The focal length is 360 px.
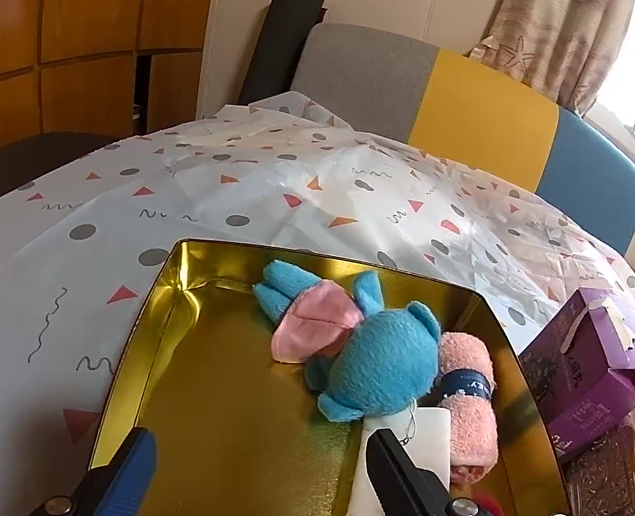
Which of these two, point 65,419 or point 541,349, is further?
point 541,349

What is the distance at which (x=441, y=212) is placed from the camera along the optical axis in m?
0.57

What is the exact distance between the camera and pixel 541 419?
20.8 centimetres

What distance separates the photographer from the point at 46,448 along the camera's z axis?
147 mm

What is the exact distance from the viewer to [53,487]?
131mm

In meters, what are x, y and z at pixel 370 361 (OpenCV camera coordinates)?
(0.031, 0.057, 0.199)

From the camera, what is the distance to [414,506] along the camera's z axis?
71mm

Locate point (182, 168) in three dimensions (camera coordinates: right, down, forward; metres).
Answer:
(-0.190, -0.138, 0.496)

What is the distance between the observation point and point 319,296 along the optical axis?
0.26m

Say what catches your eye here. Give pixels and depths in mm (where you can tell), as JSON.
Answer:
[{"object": "blue plush toy", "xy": [374, 366], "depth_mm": 198}, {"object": "glittery gold box", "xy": [628, 478]}, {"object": "purple carton", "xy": [587, 371]}, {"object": "patterned tablecloth", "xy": [85, 248], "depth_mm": 318}, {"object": "gold tin tray", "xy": [227, 513], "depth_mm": 154}, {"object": "rolled pink towel", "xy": [469, 406], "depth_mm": 216}]

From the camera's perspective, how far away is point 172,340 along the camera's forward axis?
0.25 meters

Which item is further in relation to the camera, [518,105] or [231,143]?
[518,105]

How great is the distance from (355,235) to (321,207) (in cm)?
8.0

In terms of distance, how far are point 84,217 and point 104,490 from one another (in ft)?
1.28

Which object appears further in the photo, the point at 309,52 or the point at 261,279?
the point at 309,52

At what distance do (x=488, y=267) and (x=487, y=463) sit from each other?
36.8 cm

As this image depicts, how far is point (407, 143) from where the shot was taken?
37.72 inches

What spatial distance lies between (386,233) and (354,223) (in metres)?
0.04
